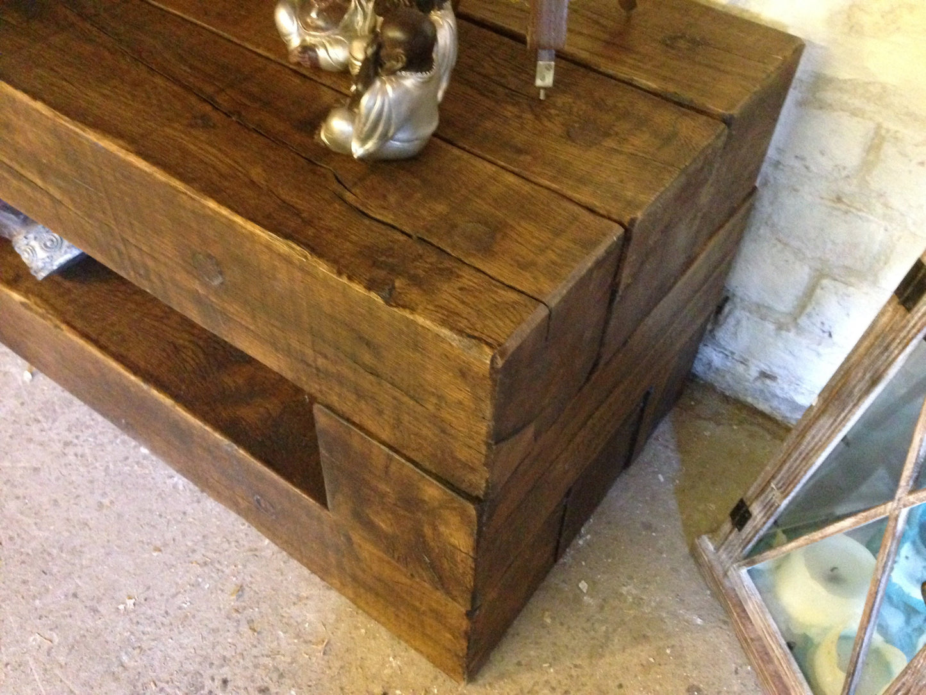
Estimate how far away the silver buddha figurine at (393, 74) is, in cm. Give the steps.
Edges: (434, 20), (354, 158)
Real size ≈ 14.0 cm
Apparent size = sqrt((434 - 354)^2 + (158 - 20)^2) = 160 px
Focal length ≈ 800 px
Depth = focal length * real size / apparent size = 800 * 14.0 / 160 = 70.0 cm
